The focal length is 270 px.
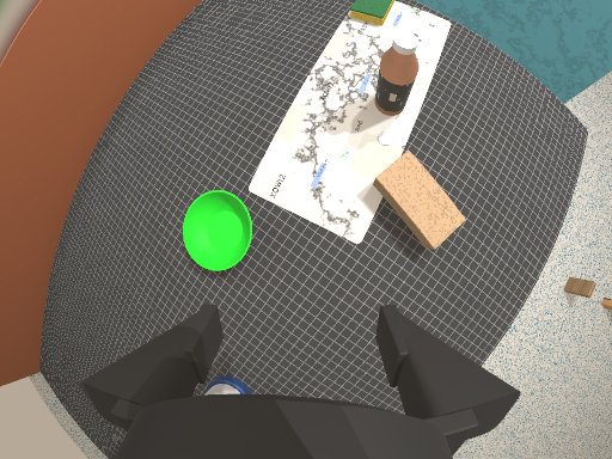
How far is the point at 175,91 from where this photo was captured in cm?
47.7

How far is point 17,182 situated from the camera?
340 millimetres

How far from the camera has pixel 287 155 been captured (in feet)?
1.41

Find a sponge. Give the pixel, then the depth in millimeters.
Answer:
(371, 10), 384 millimeters

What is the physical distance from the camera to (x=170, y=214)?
46.4 cm

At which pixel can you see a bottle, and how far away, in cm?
(397,74), 28.5 cm

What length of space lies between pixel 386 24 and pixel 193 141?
1.496 feet

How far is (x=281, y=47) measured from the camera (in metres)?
0.44

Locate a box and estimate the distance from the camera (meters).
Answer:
(418, 201), 0.346 meters

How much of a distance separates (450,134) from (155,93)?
61.7 cm

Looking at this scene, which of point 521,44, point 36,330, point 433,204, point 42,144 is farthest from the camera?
point 36,330

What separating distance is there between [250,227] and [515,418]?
2028mm

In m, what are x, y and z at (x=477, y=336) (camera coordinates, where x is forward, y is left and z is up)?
(0.366, -0.297, -0.185)

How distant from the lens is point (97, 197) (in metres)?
0.51

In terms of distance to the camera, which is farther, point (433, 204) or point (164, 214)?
point (164, 214)

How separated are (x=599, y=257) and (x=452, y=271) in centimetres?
181.4

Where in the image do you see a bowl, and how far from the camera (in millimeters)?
[216,230], 442 millimeters

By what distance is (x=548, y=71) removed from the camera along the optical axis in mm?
435

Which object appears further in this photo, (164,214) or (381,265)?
(164,214)

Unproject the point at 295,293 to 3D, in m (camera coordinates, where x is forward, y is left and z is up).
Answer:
(0.420, 0.016, -0.103)

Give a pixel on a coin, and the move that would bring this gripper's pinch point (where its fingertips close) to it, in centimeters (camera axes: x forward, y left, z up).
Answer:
(385, 138), offset (29.8, -13.3, 18.8)

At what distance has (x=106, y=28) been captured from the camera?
338mm
